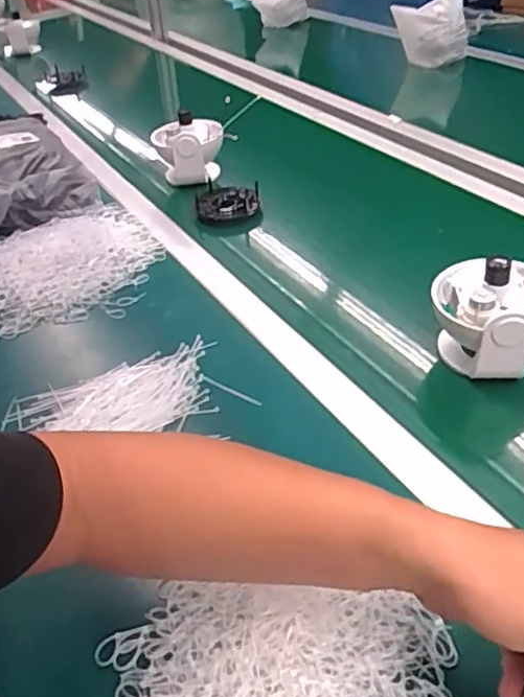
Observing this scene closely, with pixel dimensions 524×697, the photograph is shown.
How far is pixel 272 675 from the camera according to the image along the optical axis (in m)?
0.414

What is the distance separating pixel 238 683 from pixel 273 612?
0.047 m

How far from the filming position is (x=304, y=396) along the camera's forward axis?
0.645m

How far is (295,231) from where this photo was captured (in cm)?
114.6

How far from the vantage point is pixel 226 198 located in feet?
3.226

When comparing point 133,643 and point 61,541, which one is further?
point 133,643

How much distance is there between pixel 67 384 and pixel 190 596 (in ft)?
0.962

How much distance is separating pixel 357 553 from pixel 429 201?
0.837 metres

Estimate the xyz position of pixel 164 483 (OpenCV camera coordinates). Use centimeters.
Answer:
(-5.9, 8.1, 38.8)

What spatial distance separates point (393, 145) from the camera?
1.124 metres

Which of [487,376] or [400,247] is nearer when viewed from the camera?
[487,376]

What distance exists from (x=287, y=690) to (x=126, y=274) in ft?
1.857

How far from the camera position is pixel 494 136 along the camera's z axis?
162.2 cm

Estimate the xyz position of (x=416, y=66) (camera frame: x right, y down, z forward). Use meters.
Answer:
(0.359, -0.658, 1.434)

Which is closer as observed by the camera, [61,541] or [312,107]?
[61,541]

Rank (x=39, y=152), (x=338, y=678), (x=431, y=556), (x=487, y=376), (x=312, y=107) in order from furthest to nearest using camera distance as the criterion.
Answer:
(x=312, y=107)
(x=39, y=152)
(x=487, y=376)
(x=338, y=678)
(x=431, y=556)

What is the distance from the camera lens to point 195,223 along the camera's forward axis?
0.994 meters

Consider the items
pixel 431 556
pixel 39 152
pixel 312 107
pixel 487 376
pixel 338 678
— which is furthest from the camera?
pixel 312 107

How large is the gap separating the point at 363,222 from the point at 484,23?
975mm

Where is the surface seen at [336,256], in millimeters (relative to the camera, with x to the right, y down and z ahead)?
(132, -166, 1124)

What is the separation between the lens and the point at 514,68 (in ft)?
4.854

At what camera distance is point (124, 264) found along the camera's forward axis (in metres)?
0.851

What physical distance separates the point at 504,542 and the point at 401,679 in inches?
5.12
